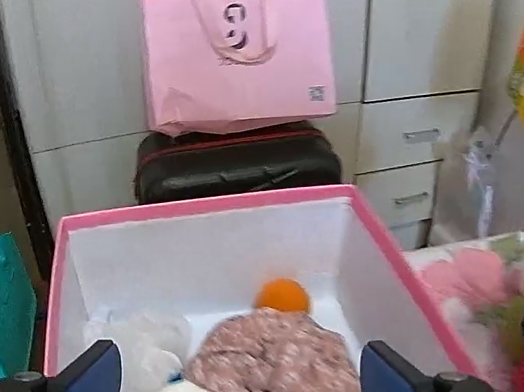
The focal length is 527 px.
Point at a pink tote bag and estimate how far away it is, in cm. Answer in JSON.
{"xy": [237, 54], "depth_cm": 84.1}
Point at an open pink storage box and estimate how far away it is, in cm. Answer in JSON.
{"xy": [202, 209], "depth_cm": 35.0}
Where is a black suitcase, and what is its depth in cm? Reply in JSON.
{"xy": [237, 163], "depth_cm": 87.0}
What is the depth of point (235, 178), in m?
0.862
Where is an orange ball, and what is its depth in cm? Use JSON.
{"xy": [282, 295], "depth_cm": 37.0}
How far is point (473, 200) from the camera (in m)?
1.190
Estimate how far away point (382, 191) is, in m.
1.271
